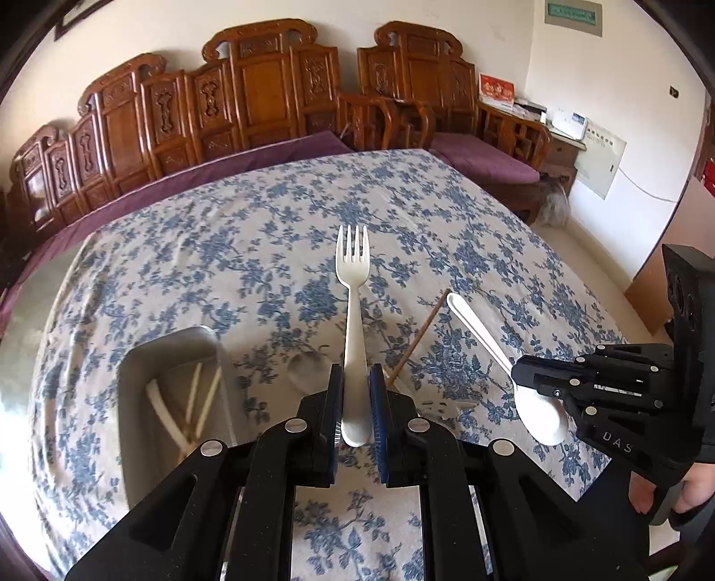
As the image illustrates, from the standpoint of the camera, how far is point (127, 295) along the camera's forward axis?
0.325m

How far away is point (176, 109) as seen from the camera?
0.788m

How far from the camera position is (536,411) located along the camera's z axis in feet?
0.513

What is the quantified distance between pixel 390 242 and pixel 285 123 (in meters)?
1.029

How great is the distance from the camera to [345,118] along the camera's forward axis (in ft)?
3.370

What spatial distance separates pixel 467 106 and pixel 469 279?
1451 mm

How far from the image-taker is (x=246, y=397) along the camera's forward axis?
244mm

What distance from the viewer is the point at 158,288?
33.4 centimetres

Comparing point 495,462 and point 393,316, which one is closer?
point 495,462

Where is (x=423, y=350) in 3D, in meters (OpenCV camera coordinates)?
(0.071, 0.049, 0.283)

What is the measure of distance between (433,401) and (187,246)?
17.15 inches

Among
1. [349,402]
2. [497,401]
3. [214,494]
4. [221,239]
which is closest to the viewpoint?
[214,494]

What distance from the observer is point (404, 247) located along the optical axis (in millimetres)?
391

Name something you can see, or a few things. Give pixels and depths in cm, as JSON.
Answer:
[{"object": "white plastic fork", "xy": [353, 322], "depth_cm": 14.9}, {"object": "blue-flowered cloth", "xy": [267, 214], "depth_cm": 44.8}]

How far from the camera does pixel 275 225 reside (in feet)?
1.403

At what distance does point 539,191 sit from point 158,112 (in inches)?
70.57

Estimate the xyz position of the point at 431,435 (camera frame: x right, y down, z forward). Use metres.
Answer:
(0.022, 0.039, 0.073)

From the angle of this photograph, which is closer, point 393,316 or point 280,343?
point 280,343
